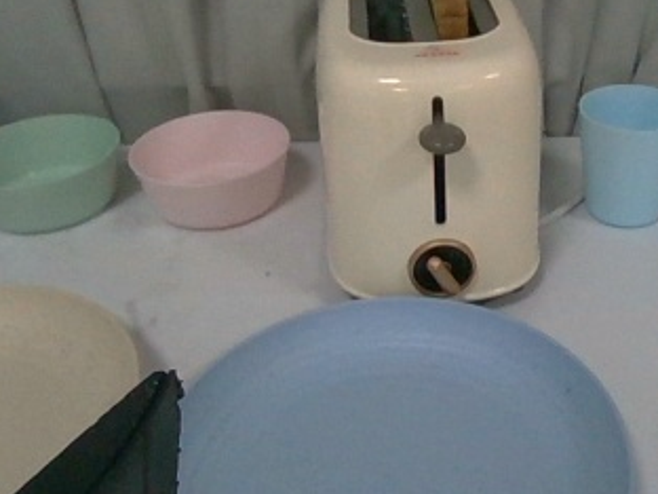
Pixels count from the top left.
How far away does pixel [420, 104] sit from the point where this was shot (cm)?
Roughly 43.8 centimeters.

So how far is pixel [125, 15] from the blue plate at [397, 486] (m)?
Roughly 0.431 meters.

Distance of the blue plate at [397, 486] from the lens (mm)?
Roughly 414 millimeters.

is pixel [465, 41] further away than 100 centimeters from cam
No.

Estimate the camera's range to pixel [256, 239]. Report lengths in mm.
Roughly 613 millimeters.

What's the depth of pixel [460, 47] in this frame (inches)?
Roughly 17.8 inches.

